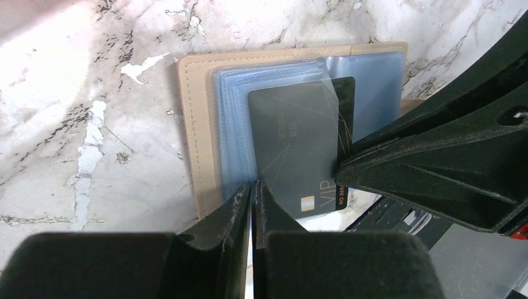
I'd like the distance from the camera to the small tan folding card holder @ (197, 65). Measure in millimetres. 120 mm
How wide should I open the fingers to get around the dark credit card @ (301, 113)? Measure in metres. 0.055 m
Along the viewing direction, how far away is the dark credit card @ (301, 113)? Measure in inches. 5.5 in
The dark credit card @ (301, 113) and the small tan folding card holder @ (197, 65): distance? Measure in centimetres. 5.6 cm
